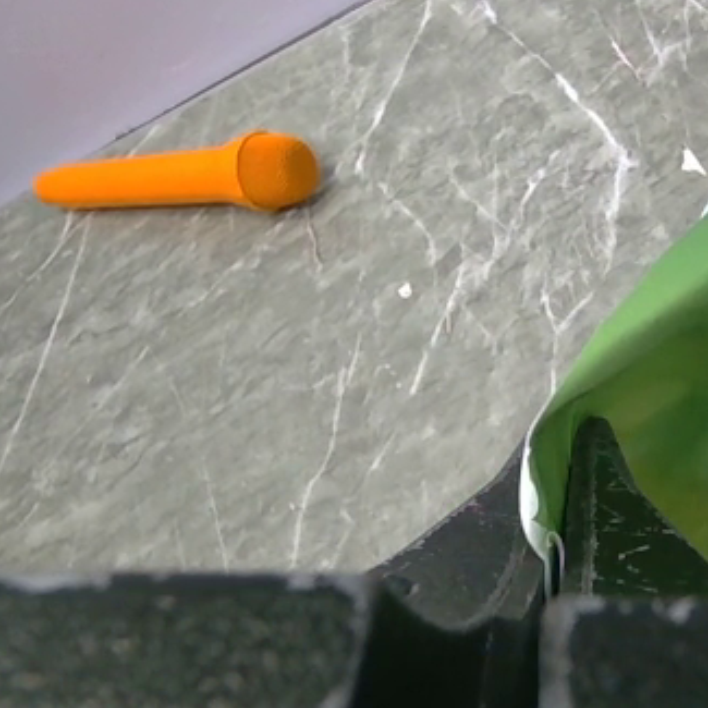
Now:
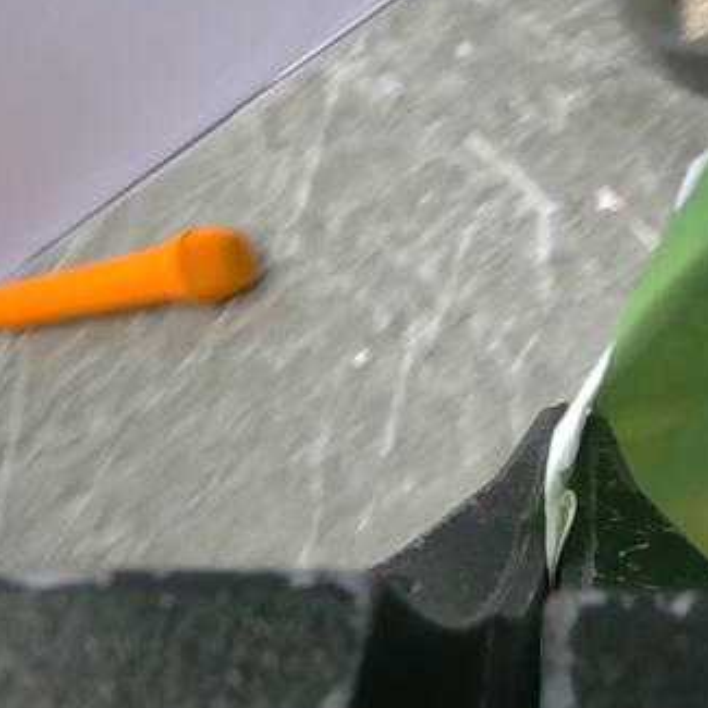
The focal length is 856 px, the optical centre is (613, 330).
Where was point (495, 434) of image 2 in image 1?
[527, 395]
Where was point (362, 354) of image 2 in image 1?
[406, 287]
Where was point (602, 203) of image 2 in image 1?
[684, 165]
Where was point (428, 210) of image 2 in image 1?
[501, 147]
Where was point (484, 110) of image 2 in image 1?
[577, 50]
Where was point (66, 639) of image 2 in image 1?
on the gripper
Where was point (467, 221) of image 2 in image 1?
[539, 164]
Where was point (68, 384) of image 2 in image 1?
[119, 271]
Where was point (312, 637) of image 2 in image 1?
on the gripper
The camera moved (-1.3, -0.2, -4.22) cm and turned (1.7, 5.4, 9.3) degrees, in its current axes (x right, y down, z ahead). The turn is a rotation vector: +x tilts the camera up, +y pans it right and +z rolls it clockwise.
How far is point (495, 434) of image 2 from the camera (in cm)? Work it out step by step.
Match in image 1: (527, 395)
Lens distortion: small
Without the rotation = (527, 395) rotated by (-1.7, -5.4, -9.3) degrees = (458, 441)
Shift in x = 458 - 495 = -37 px
Pixels from centre = 458 - 613 = -155 px
Depth = (focal length · move right - pixels from centre · move ahead) / shift = (856 · (-1.3) - (-155) · (-4.22)) / (-37) = (-1112.8 - 654.1) / (-37) = -1766.9 / (-37) = 47.8 cm
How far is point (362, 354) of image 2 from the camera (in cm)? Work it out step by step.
Match in image 1: (406, 287)
Lens distortion: small
Without the rotation = (406, 287) rotated by (-1.7, -5.4, -9.3) degrees = (316, 353)
Shift in x = 316 - 362 = -46 px
Pixels from centre = 316 - 613 = -297 px
Depth = (focal length · move right - pixels from centre · move ahead) / shift = (856 · (-1.3) - (-297) · (-4.22)) / (-46) = (-1112.8 - 1253.34) / (-46) = -2366.14 / (-46) = 51.4 cm
